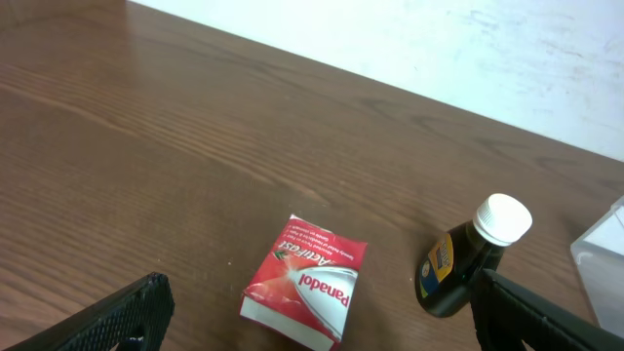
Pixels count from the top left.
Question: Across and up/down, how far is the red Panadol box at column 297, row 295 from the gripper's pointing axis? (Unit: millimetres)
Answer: 11 millimetres to the left and 97 millimetres down

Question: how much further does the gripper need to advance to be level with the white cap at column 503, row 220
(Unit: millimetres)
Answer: around 99 millimetres

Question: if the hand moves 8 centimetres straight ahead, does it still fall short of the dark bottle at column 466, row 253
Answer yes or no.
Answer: yes

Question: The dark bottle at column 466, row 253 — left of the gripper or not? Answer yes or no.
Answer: no

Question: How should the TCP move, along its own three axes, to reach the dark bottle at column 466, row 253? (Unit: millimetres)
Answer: 108 millimetres to the right, 75 millimetres down and 106 millimetres forward

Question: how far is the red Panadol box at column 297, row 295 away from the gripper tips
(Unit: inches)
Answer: around 5.2 inches

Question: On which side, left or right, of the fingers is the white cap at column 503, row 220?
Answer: right

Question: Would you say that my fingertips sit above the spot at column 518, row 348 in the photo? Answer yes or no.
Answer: yes

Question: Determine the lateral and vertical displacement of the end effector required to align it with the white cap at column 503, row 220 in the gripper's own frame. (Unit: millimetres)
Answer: 122 millimetres to the right and 43 millimetres down

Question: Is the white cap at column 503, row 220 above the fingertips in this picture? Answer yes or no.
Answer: yes

